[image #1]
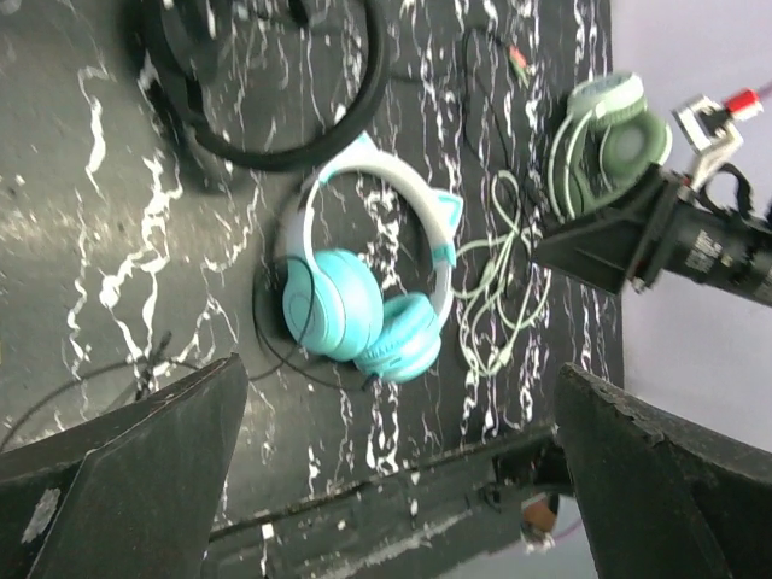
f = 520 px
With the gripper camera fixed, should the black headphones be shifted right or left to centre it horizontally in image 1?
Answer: right
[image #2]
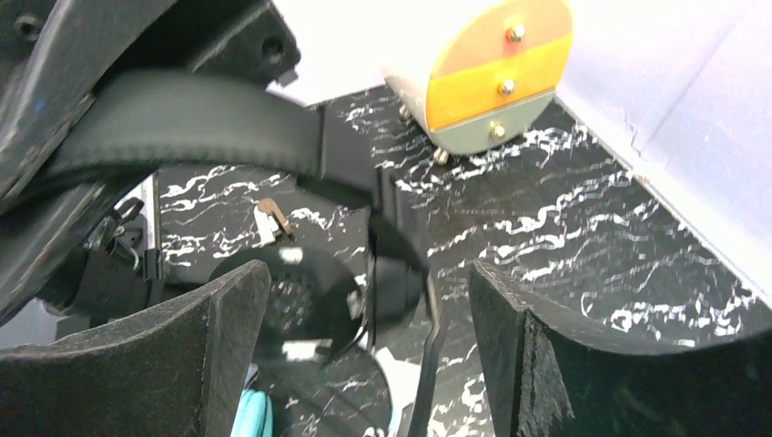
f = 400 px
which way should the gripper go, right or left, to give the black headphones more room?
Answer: right
